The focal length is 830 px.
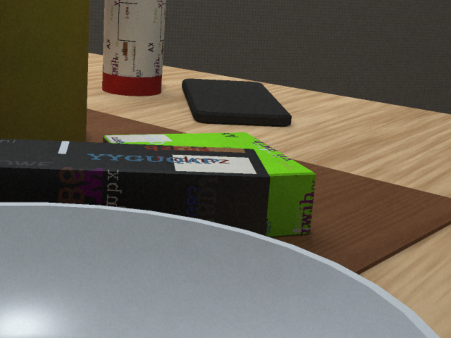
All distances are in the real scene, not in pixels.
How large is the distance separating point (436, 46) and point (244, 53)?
913 millimetres

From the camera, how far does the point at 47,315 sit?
0.238 metres

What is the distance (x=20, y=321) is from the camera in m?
0.235

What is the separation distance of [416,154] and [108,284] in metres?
0.324

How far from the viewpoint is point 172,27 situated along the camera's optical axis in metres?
3.242

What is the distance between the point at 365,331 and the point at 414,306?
10.2 centimetres

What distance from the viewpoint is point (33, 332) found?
234mm

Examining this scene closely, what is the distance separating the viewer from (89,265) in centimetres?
24.8

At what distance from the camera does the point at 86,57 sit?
458 millimetres

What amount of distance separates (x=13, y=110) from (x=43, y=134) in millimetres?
20

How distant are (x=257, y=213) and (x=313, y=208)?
11.1cm

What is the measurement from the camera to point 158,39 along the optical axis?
65.1 centimetres

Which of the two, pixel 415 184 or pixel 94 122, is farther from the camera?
pixel 94 122

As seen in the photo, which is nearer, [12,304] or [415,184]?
[12,304]

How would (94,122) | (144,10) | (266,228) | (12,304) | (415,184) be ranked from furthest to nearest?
(144,10) > (94,122) > (415,184) > (266,228) > (12,304)

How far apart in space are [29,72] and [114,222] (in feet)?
0.638

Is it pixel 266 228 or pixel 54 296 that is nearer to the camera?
pixel 54 296

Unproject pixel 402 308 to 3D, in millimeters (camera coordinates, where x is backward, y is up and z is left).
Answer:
(-198, -33, -42)

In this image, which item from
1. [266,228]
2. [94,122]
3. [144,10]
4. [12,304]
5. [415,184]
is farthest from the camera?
[144,10]

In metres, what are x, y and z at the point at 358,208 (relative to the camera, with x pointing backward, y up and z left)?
(-0.401, -0.019, -0.064)

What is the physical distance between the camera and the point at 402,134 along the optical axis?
583 millimetres

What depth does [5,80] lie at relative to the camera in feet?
1.380

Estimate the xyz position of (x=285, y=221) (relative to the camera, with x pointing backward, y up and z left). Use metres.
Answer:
(-0.352, -0.022, -0.025)
